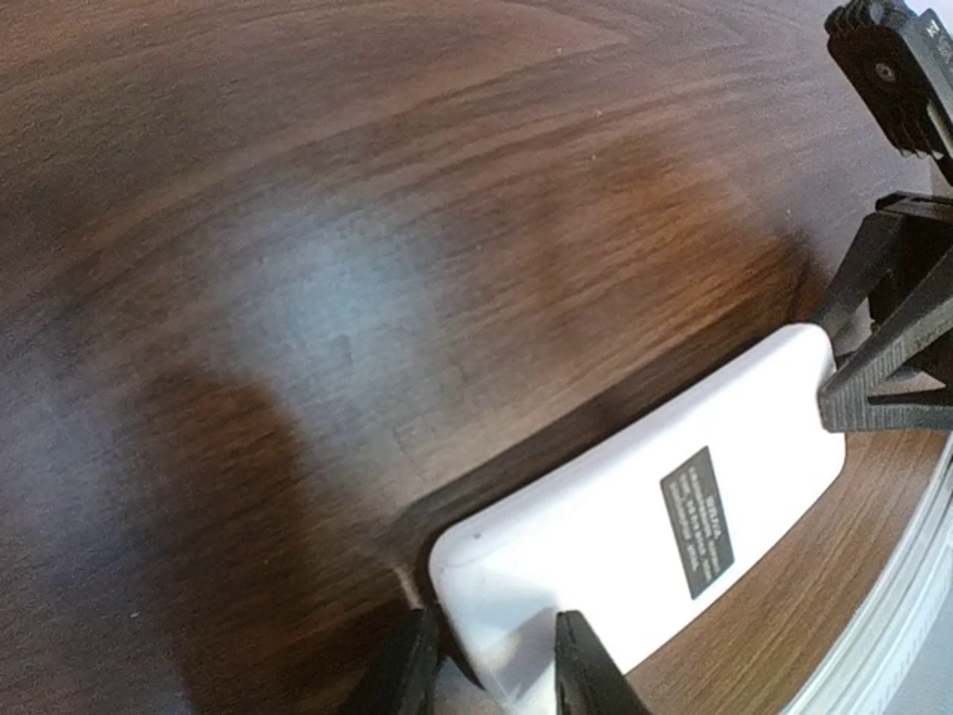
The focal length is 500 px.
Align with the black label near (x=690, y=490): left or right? Right
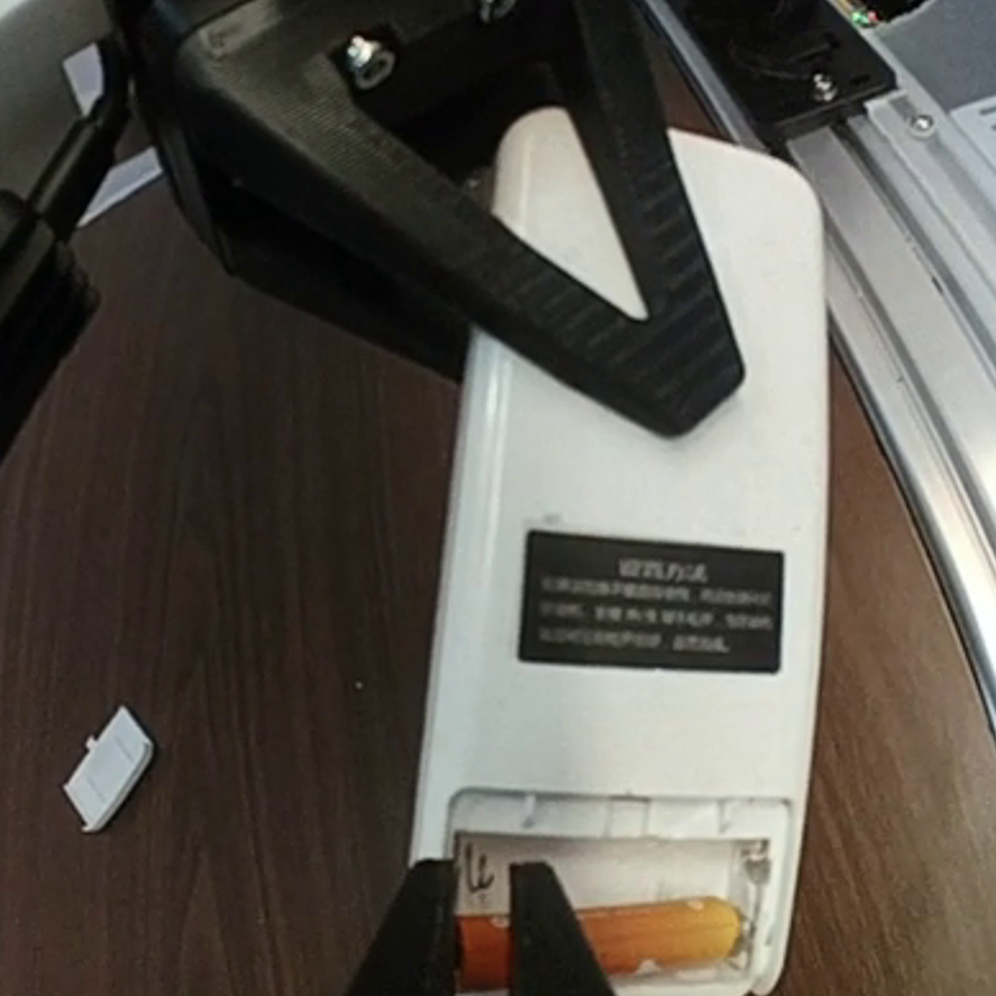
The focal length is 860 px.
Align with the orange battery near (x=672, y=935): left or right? Right
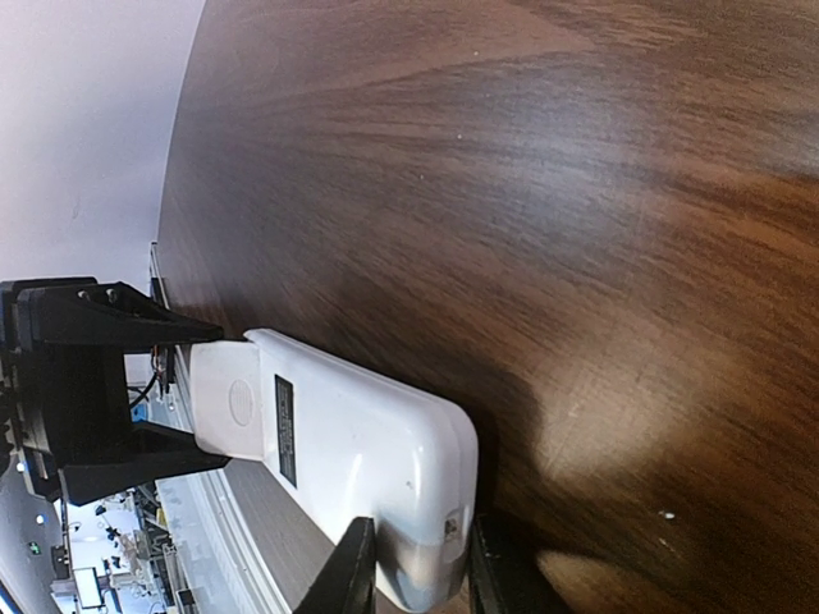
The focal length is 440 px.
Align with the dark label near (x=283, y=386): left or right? Left
